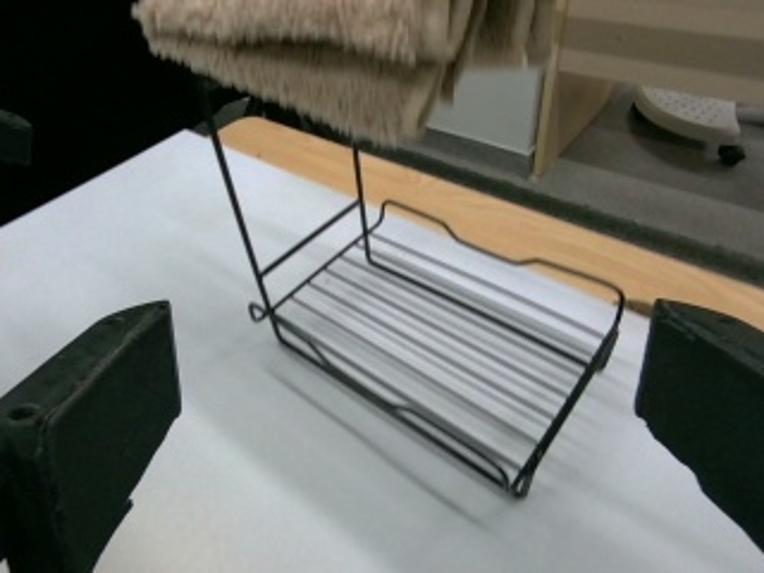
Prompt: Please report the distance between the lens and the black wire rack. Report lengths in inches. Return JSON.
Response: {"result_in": 13.6}

